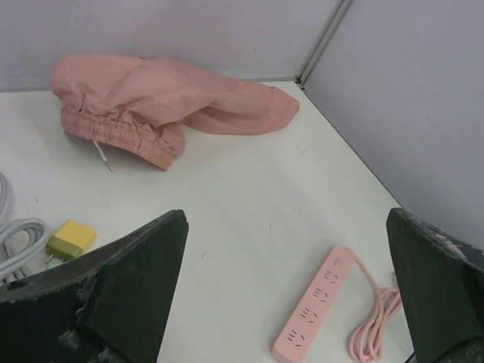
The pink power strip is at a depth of 20 inches.
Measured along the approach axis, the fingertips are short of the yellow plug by 5 inches.
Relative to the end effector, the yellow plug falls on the left.
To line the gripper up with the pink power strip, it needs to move 1 inch right.
